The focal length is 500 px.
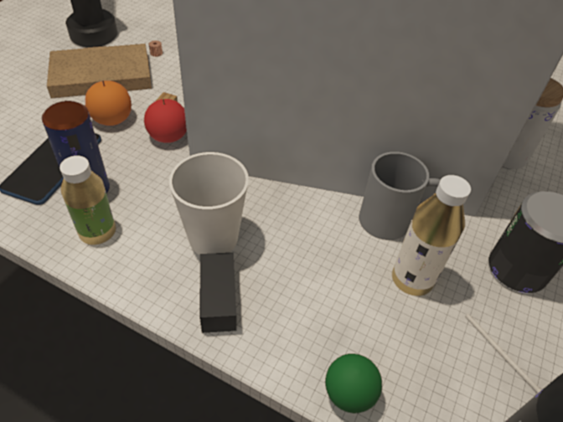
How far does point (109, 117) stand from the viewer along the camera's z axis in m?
0.742

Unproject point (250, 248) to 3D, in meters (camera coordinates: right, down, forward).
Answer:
(-0.039, 0.047, 0.639)

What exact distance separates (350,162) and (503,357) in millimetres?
293

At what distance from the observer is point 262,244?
2.114 feet

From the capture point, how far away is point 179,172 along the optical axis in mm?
581

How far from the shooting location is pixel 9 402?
1312 mm

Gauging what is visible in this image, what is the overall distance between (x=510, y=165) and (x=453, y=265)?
214 mm

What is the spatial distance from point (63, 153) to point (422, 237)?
0.427 m

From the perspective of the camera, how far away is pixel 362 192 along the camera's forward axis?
2.303 feet

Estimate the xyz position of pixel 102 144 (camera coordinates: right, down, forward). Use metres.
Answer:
(-0.267, -0.099, 0.749)

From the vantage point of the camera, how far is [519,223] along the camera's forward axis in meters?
0.568

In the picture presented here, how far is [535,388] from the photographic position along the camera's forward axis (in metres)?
0.535

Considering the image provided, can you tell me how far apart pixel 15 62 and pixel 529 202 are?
839 millimetres

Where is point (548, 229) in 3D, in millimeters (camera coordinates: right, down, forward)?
(285, 20, 541)

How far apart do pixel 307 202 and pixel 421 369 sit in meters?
0.264

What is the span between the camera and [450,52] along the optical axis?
52.6 cm

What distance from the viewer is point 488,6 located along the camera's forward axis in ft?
1.589

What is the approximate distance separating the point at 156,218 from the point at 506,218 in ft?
1.563
